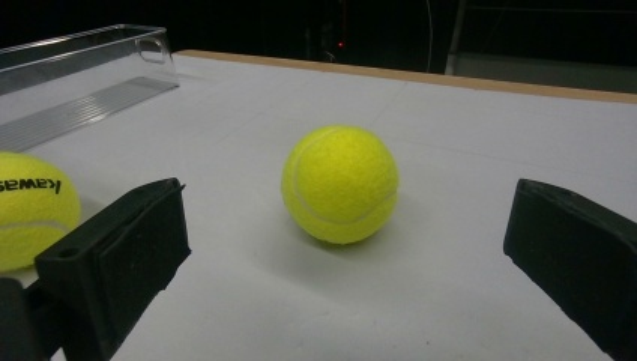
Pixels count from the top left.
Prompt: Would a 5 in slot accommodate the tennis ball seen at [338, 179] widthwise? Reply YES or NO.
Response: YES.

